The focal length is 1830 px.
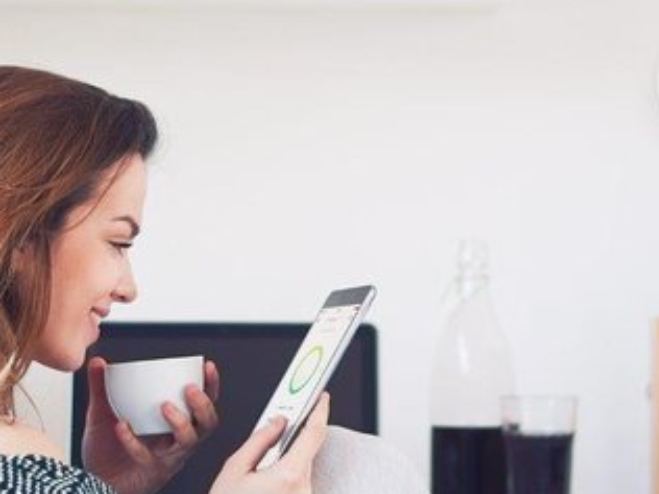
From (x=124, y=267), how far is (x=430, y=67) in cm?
116

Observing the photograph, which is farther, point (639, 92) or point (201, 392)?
point (639, 92)

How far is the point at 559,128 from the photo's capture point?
2.59m

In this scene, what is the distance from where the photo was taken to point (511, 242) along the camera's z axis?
2.58 meters

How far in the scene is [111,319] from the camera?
96.8 inches

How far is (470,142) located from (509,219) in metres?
0.12

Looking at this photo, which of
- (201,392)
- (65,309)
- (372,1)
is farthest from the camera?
(372,1)

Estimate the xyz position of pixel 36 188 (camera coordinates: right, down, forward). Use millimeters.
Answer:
(-224, -45, 1401)

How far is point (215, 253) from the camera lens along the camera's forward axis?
8.44 ft

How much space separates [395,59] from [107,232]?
1181 mm

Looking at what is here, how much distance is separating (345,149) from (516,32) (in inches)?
11.6

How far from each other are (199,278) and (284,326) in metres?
0.24

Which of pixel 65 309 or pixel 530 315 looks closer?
pixel 65 309

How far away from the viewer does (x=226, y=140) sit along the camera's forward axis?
2578 millimetres

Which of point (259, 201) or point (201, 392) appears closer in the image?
point (201, 392)

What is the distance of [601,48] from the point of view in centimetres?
259

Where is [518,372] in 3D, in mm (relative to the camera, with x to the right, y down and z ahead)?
(267, 177, 2579)

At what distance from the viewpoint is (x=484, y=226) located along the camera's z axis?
8.46 feet

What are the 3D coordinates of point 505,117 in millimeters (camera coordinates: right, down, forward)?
(250, -183, 2586)

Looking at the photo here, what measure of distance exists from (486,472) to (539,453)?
10 centimetres

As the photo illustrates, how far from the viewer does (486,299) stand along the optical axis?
2.44 m

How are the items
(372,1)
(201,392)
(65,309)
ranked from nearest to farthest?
(65,309), (201,392), (372,1)

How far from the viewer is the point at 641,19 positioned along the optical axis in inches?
102
